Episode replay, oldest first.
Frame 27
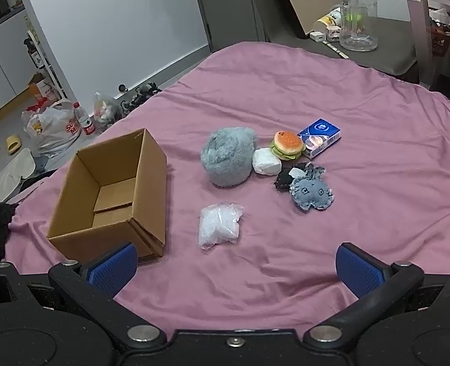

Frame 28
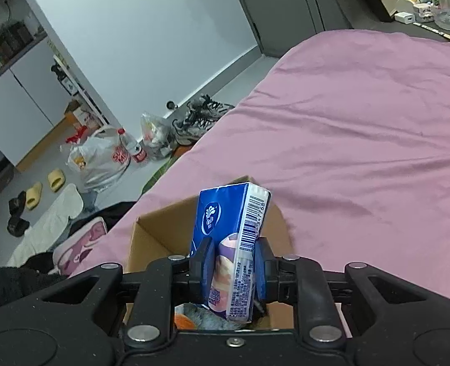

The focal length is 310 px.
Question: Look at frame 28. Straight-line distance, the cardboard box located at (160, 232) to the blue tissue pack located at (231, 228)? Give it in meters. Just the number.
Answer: 0.241

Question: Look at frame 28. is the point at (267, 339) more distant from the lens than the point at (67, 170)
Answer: Nope.

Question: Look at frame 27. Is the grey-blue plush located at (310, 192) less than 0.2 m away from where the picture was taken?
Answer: Nope.

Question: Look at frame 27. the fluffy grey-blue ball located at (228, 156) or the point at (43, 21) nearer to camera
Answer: fluffy grey-blue ball located at (228, 156)

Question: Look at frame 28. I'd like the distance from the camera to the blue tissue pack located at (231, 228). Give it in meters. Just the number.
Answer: 0.133

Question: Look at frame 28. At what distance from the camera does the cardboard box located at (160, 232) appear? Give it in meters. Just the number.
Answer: 0.358

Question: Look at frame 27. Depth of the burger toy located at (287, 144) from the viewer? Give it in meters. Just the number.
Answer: 0.453

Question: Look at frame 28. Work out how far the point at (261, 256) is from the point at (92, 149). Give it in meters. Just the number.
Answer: 1.357

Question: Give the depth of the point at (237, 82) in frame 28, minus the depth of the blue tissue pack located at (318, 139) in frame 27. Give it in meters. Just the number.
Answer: 1.086

